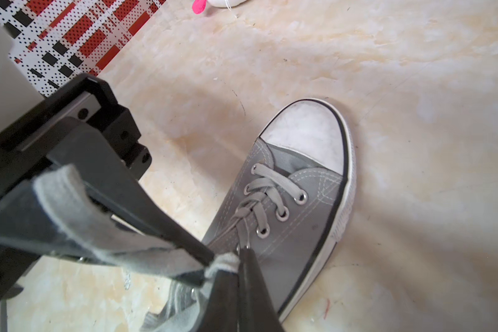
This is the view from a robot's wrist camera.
**Rotating the picture 90 degrees counterclockwise, which would sit farther left, the shoe @ <282, 214> or the white toe cap @ <303, 129>? Answer in JSON.**
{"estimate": "the white toe cap"}

**From the camera's view, is it false that the white toe cap @ <303, 129> is to the left of the gripper? Answer in JSON.**
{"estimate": "yes"}

